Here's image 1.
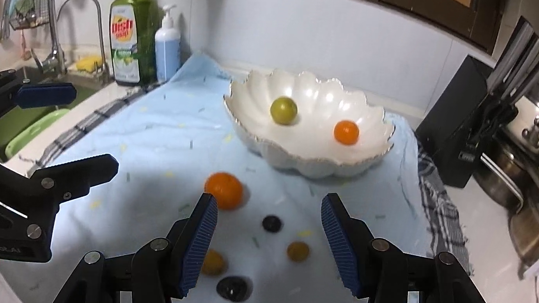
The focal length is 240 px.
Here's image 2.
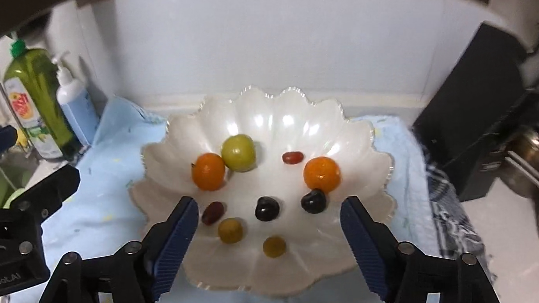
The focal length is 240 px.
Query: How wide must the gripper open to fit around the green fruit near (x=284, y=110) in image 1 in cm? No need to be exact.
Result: 5 cm.
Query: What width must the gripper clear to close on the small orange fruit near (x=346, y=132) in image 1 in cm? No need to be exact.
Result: 4 cm.
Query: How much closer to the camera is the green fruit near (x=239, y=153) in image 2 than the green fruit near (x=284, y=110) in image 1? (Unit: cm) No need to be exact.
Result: 12 cm.
